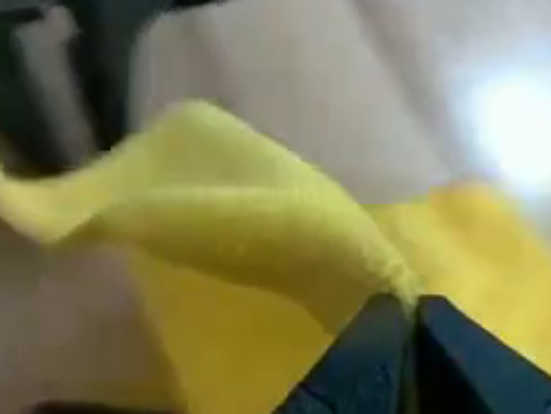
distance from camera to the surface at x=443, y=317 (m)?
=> 0.094 m.
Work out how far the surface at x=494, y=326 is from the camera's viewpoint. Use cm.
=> 29.1 cm.
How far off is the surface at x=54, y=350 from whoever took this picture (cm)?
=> 25.2 cm.
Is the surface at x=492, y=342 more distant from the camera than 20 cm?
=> No.
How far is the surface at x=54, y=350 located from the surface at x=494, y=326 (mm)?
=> 168 mm.
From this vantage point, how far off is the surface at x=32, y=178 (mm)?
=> 249 mm.
